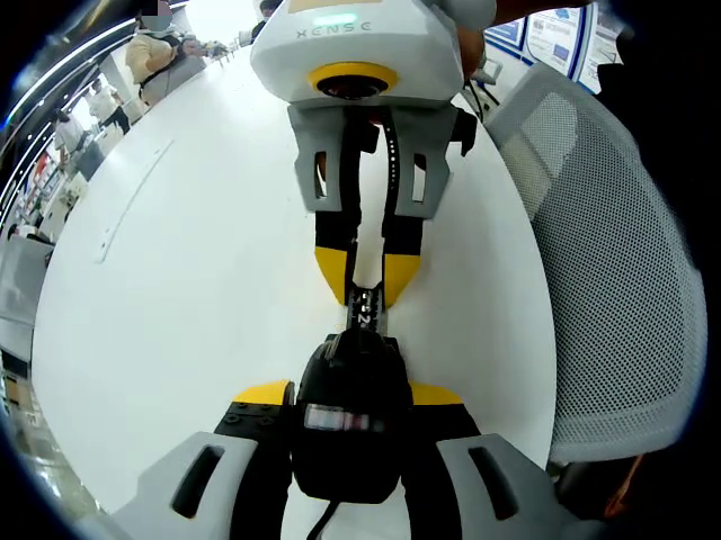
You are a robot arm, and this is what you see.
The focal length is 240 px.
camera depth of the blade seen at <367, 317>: 16 centimetres.
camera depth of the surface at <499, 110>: 25 centimetres.
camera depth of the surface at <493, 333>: 16 centimetres.
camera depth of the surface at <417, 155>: 11 centimetres.
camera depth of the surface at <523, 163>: 24 centimetres.
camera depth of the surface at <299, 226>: 21 centimetres.
